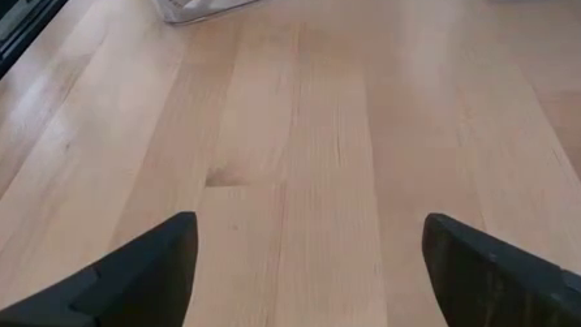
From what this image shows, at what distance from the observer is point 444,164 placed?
0.735 feet

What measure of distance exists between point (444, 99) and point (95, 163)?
224 mm

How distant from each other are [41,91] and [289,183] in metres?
0.25

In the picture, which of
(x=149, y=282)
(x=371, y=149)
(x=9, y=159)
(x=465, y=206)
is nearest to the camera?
(x=149, y=282)

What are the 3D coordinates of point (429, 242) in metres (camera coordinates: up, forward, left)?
(-0.020, 0.107, -0.034)

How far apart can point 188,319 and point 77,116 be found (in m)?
0.20

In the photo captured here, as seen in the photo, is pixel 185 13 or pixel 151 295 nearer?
pixel 151 295

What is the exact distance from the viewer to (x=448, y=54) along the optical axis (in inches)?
11.44

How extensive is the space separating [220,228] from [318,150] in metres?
0.07

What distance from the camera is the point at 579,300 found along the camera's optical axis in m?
0.07

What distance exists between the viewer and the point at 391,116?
10.10 inches

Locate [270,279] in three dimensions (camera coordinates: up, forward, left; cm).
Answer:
(-5.3, 19.3, 0.9)

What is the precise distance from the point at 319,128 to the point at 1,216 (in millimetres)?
206

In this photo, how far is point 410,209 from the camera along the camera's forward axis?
208mm

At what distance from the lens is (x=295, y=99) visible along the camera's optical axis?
11.13 inches

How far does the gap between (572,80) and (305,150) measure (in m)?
0.16

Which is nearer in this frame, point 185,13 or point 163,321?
point 163,321

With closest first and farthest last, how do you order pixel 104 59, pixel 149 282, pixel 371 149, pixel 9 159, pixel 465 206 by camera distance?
1. pixel 149 282
2. pixel 465 206
3. pixel 371 149
4. pixel 9 159
5. pixel 104 59

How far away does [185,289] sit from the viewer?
0.307 feet

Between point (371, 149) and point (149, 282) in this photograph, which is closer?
point (149, 282)

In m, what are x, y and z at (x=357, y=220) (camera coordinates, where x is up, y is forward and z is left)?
(-0.028, 0.208, -0.033)

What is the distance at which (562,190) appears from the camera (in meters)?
0.20

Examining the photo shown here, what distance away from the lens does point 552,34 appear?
287mm
